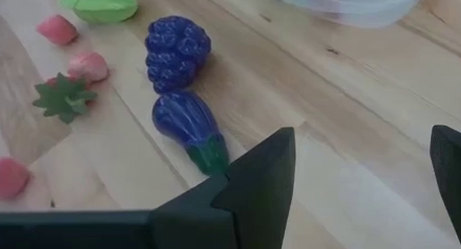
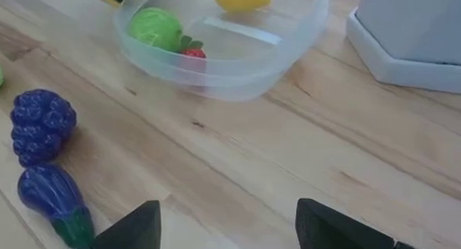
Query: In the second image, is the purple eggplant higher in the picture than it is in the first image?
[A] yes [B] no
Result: [B]
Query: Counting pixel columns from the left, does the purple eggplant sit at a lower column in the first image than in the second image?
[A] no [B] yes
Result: [A]
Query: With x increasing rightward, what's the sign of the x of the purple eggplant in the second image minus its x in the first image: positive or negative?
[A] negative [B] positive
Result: [A]
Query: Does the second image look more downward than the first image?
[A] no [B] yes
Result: [A]
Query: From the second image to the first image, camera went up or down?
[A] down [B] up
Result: [A]
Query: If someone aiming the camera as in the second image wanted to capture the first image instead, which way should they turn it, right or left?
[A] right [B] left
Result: [B]
